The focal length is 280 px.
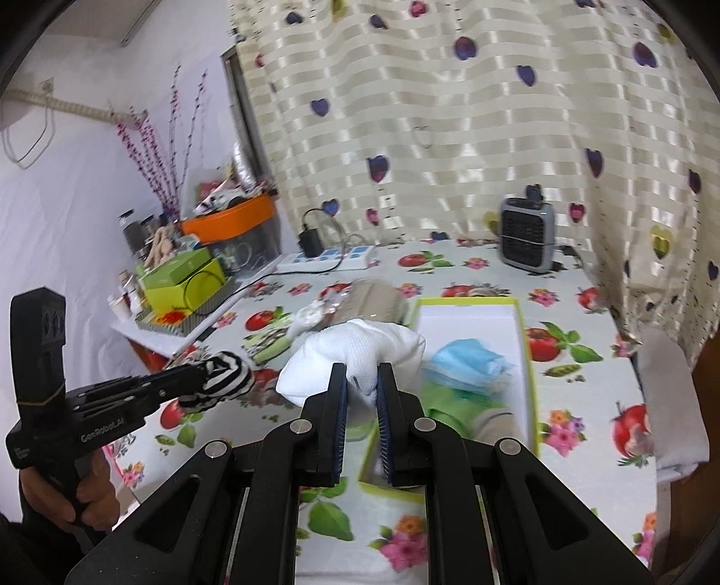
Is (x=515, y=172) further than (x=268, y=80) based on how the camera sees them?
No

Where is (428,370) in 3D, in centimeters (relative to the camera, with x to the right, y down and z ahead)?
(8.0, 7.8, 30.3)

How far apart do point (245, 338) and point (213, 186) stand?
20.48 inches

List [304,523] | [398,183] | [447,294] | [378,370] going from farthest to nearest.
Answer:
[398,183] → [447,294] → [304,523] → [378,370]

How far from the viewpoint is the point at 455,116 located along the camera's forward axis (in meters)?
0.48

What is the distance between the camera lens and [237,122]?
677 millimetres

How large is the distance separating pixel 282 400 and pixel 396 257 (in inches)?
16.95

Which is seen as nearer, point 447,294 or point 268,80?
point 447,294

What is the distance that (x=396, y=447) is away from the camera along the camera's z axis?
0.07 m

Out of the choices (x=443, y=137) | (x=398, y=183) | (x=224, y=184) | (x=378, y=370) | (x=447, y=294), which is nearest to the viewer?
(x=378, y=370)

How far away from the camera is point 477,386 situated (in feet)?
0.83

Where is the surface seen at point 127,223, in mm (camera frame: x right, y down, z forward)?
(-1003, -338, 852)

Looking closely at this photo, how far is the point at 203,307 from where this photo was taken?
2.020 feet

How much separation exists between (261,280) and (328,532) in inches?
25.63

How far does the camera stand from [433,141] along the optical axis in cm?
51.0

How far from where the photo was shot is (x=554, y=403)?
0.761 ft

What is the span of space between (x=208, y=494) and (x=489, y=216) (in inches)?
26.66

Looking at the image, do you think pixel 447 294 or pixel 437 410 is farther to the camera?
pixel 447 294

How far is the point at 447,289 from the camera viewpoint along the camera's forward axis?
0.48 m

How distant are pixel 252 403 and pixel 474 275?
443 millimetres

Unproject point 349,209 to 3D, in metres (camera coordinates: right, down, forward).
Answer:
(-0.024, -0.243, 0.705)

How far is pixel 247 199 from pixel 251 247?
153mm

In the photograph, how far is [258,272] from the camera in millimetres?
799
